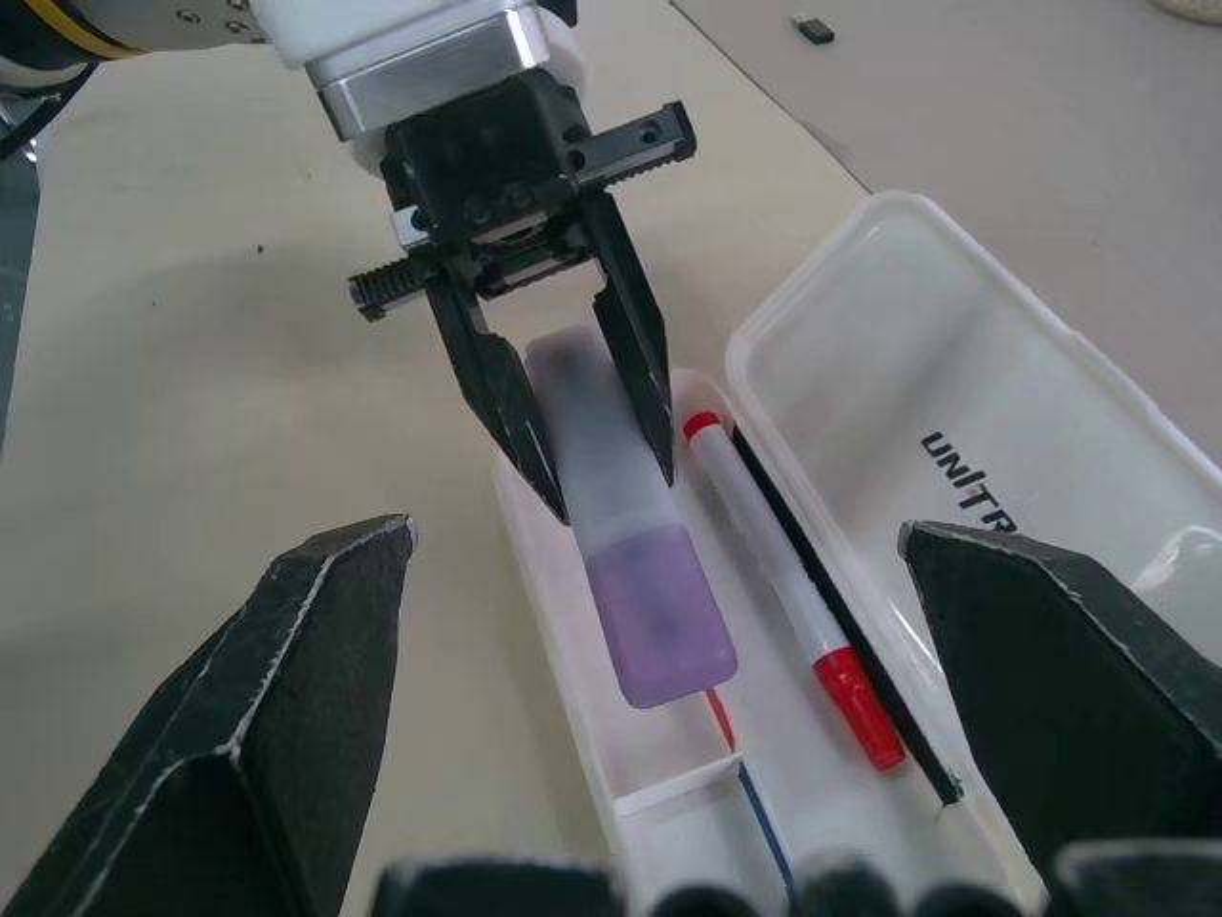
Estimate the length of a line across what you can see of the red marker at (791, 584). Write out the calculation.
Actual size: about 12.7 cm
Opposite edges: (698, 416), (893, 766)
Size in the image = sqrt((893 - 698)^2 + (766 - 416)^2) = 401 px
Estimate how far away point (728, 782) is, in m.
0.202
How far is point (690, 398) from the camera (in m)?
0.279
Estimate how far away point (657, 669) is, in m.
0.172
